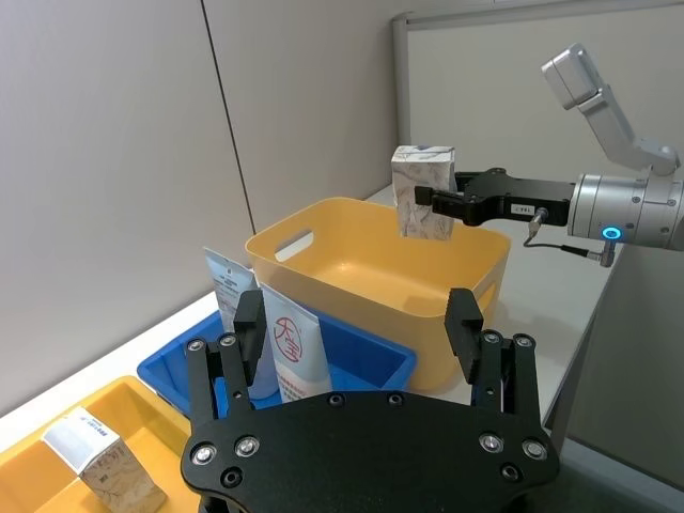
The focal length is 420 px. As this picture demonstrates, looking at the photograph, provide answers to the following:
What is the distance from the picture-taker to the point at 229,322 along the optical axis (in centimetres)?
42.0

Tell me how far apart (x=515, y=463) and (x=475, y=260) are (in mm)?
482

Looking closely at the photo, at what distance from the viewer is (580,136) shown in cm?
76.5

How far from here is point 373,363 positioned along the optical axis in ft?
1.50

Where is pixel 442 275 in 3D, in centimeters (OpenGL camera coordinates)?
(14.8, -2.6, -61.1)

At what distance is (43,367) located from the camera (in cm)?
49.3

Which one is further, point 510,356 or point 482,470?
point 510,356

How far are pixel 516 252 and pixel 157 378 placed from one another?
59.5 cm

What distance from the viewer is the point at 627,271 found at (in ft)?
2.74

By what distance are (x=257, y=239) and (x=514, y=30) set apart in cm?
59.6

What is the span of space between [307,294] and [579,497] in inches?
39.85

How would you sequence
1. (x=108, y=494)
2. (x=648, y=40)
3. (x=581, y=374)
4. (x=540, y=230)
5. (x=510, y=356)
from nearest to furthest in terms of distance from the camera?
1. (x=510, y=356)
2. (x=108, y=494)
3. (x=648, y=40)
4. (x=540, y=230)
5. (x=581, y=374)

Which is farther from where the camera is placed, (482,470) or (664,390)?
(664,390)

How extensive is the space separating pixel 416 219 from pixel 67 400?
1.490 feet

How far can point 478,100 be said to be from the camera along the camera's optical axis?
853 mm

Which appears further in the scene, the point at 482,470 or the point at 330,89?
the point at 330,89

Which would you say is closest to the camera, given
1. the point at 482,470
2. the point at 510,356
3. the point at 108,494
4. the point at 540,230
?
the point at 482,470

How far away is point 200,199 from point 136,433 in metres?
0.32

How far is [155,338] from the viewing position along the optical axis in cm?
57.9

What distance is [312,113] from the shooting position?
0.75 meters

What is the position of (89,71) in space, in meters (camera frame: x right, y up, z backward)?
(-0.263, 0.194, -0.434)

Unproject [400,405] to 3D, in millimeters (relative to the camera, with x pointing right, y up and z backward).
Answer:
(17, -42, -119)

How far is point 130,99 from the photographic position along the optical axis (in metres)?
0.48
